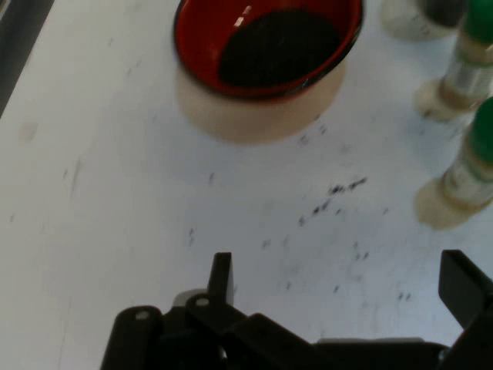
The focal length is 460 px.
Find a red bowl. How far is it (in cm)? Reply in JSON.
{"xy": [204, 22], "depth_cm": 42.2}
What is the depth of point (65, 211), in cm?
40.6
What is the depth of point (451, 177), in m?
0.326
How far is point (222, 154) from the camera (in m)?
0.399
